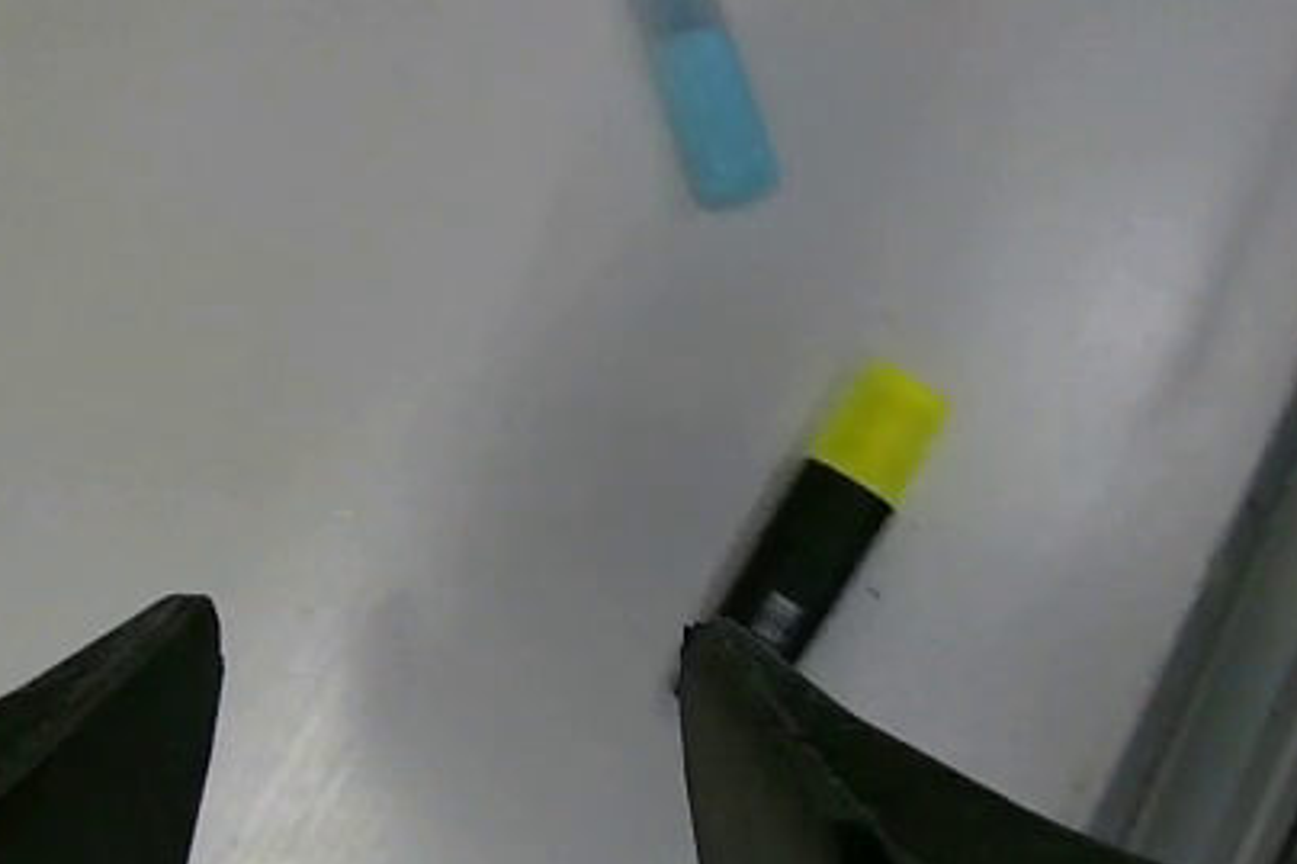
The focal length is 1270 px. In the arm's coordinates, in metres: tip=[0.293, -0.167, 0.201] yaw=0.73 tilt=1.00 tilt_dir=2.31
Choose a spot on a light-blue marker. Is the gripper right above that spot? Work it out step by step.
Light-blue marker: at (698, 69)
Spot straight below the gripper: (478, 640)
Gap right in the picture: about 0.057 m
Gap up in the picture: about 0.153 m
Picture right, in the arm's axes = (cos(yaw), sin(yaw)) = (cos(0.73), sin(0.73)) = (0.745, 0.667)
Picture up, in the arm's axes = (-sin(yaw), cos(yaw)) = (-0.667, 0.745)
Move = gap right * picture right + gap up * picture up = 0.057 * (0.745, 0.667) + 0.153 * (-0.667, 0.745) = (-0.060, 0.152) m
Goal = tip + move = (0.293, -0.167) + (-0.060, 0.152) = (0.233, -0.015) m
Length of the move = sqrt((-0.060)^2 + 0.152^2) = 0.163 m
Lined up (within 0.02 m)? 0.163 >= 0.02, so no
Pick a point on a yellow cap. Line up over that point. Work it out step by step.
Yellow cap: at (874, 438)
Spot straight below the gripper: (478, 640)
Gap right in the picture: about 0.104 m
Gap up in the picture: about 0.053 m
Picture right, in the arm's axes = (cos(yaw), sin(yaw)) = (cos(0.73), sin(0.73)) = (0.745, 0.667)
Picture up, in the arm's axes = (-sin(yaw), cos(yaw)) = (-0.667, 0.745)
Move = gap right * picture right + gap up * picture up = 0.104 * (0.745, 0.667) + 0.053 * (-0.667, 0.745) = (0.042, 0.109) m
Goal = tip + move = (0.293, -0.167) + (0.042, 0.109) = (0.335, -0.058) m
Length of the move = sqrt(0.042^2 + 0.109^2) = 0.117 m
Lined up to begin with (within 0.02 m)? 0.117 >= 0.02, so no
